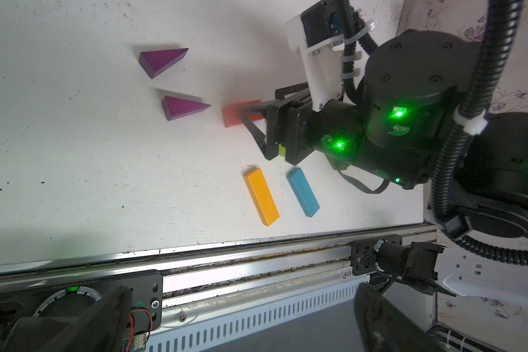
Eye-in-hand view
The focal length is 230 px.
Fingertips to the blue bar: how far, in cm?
The fingertips are 34.4 centimetres from the blue bar.
